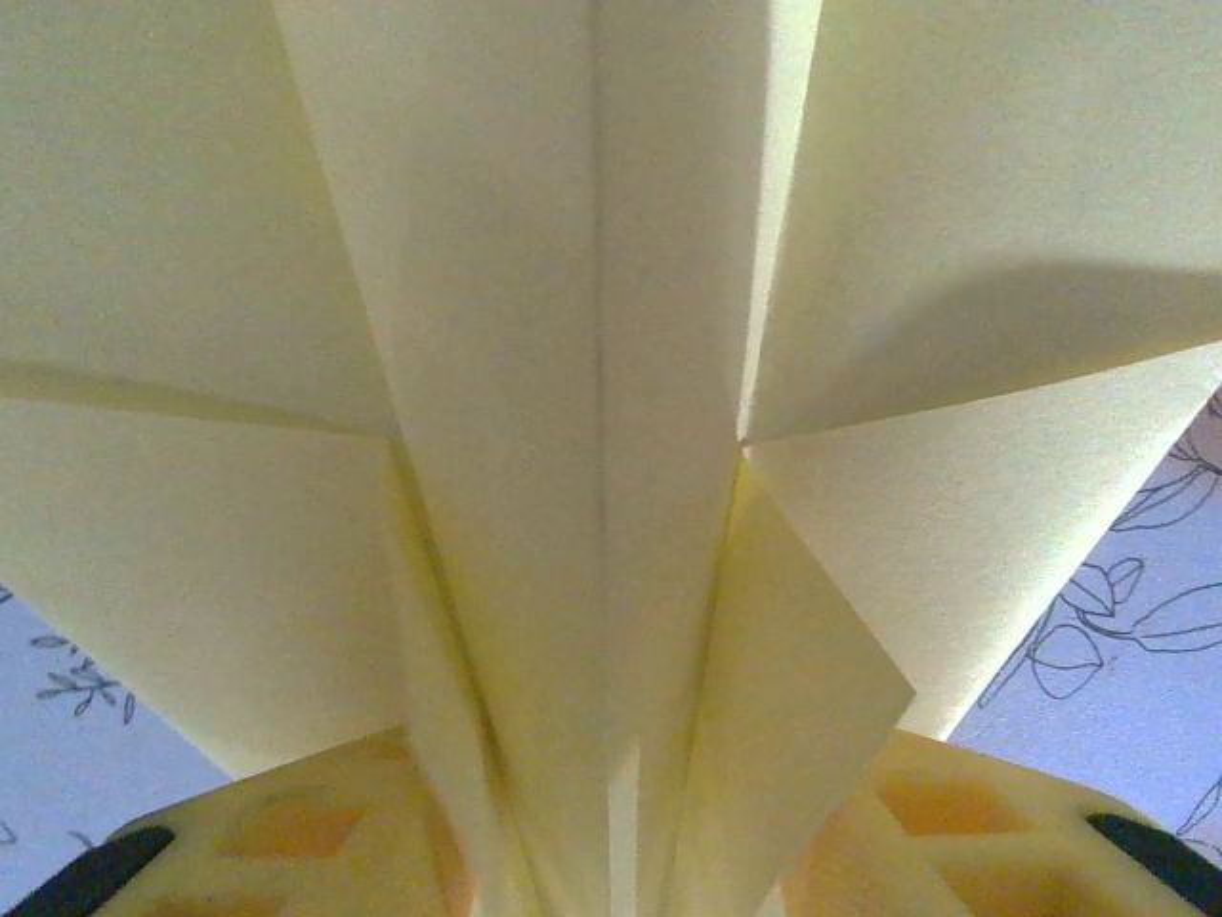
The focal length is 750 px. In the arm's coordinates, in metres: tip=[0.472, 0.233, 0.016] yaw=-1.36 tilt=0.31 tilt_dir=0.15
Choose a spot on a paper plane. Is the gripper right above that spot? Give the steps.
Paper plane: at (611, 383)
Spot straight below the gripper: (626, 742)
Offset right in the image ~ -0.002 m
Offset up in the image ~ 0.045 m
Image right, in the arm's axes = (cos(yaw), sin(yaw)) = (cos(-1.36), sin(-1.36)) = (0.209, -0.978)
Image up, in the arm's axes = (-sin(yaw), cos(yaw)) = (0.978, 0.209)
Move = offset right * image right + offset up * image up = -0.002 * (0.209, -0.978) + 0.045 * (0.978, 0.209) = (0.044, 0.011) m
Goal = tip + move = (0.472, 0.233) + (0.044, 0.011) = (0.516, 0.244) m
Distance to move = sqrt(0.044**2 + 0.011**2) = 0.045 m
Lined up (within 0.02 m)? 0.045 >= 0.02, so no
